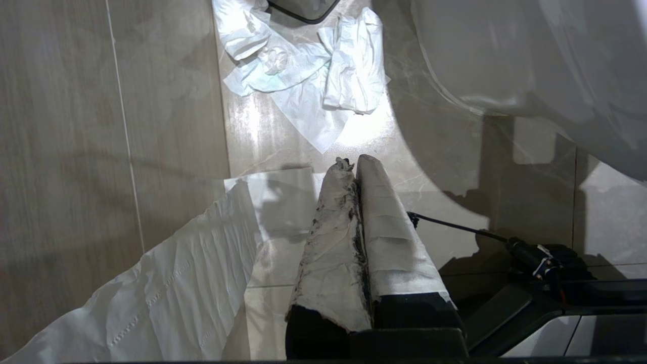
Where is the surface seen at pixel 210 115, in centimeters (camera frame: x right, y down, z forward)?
(-18.3, -11.7, 51.5)

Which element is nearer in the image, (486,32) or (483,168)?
(486,32)

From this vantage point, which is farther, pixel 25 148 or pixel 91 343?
pixel 25 148

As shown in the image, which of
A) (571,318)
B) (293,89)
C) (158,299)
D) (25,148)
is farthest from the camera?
(293,89)

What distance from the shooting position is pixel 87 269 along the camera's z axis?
243 millimetres

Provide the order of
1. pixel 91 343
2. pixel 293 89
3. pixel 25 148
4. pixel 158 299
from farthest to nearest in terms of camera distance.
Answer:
pixel 293 89
pixel 25 148
pixel 158 299
pixel 91 343

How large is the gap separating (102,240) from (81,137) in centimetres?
8.3

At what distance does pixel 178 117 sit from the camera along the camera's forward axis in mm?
406

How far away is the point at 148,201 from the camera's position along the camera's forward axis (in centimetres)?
33.1

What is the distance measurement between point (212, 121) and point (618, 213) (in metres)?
0.745

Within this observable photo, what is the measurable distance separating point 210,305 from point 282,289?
405 millimetres

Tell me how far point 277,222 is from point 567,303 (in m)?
0.443

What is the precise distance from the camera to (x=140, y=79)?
0.327 m

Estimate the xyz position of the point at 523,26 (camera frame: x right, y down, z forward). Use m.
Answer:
(0.185, -0.153, 0.301)

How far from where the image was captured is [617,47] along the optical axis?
18.7 cm

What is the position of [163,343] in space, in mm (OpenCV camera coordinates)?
(-85, 81, 169)

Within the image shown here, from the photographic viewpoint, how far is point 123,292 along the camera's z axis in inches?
5.58

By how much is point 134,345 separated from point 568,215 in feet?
2.300

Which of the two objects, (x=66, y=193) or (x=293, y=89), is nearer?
(x=66, y=193)

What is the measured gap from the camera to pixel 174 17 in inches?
15.99

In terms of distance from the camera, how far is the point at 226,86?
0.567 metres

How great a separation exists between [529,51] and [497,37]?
56 millimetres

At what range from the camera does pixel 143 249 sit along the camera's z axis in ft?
1.040
